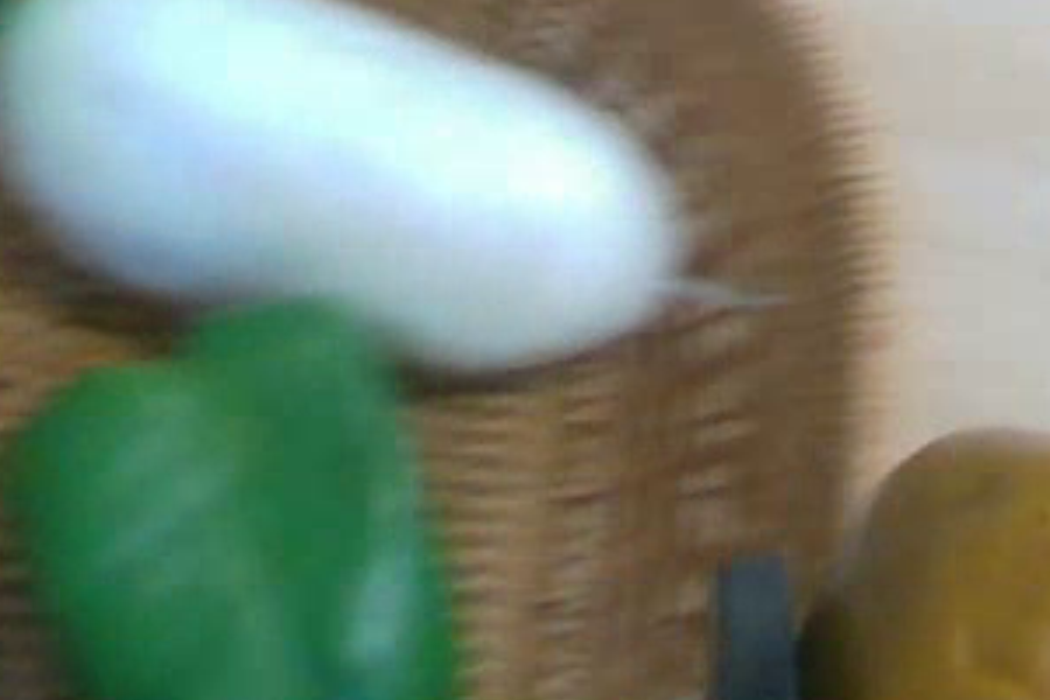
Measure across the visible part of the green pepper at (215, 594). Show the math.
Real span ~ 6.1 cm
Opposite edges: (60, 662), (426, 504)
Span in pixels = sqrt((426 - 60)**2 + (662 - 504)**2) = 399 px
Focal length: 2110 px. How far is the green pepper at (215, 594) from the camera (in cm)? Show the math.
Distance = focal length * real span / span in pixels = 2110 * 6.1 / 399 = 32.3 cm
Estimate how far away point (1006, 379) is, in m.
0.427
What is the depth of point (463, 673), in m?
0.348
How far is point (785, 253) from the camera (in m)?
0.371
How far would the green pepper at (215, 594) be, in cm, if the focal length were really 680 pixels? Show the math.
Distance = focal length * real span / span in pixels = 680 * 6.1 / 399 = 10.4 cm
